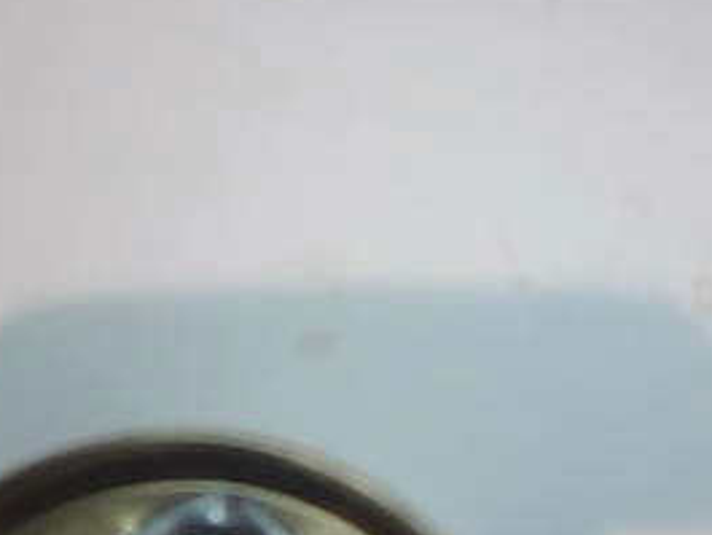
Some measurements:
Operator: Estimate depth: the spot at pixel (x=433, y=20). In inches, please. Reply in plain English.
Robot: About 5.6 inches from the camera.
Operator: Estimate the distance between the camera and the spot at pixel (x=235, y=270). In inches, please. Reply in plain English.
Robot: The spot at pixel (x=235, y=270) sits about 5.3 inches away.
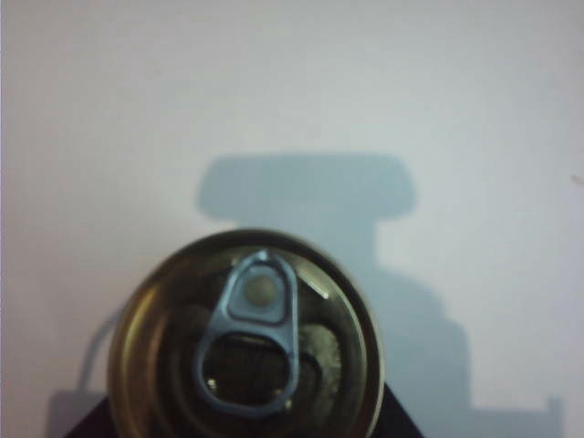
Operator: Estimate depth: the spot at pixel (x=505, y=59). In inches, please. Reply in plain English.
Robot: About 6.5 inches from the camera.
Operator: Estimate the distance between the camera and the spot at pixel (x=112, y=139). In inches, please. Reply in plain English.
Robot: The spot at pixel (x=112, y=139) sits about 6.9 inches away.
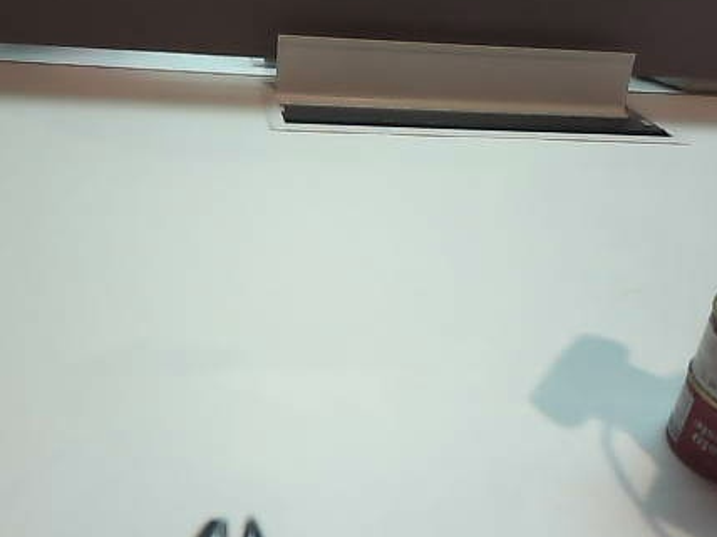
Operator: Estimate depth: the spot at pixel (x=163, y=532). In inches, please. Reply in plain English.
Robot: About 11.2 inches from the camera.
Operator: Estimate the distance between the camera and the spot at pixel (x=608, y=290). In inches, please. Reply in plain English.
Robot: The spot at pixel (x=608, y=290) sits about 19.0 inches away.
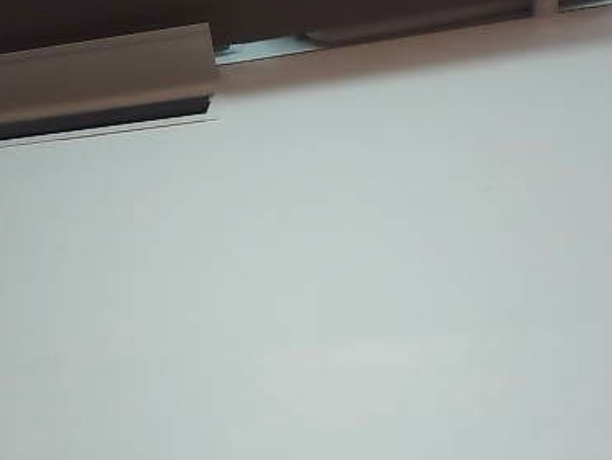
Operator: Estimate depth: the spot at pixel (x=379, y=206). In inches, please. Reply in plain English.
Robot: About 18.3 inches from the camera.
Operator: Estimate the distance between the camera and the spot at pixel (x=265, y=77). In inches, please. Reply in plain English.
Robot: The spot at pixel (x=265, y=77) sits about 28.5 inches away.
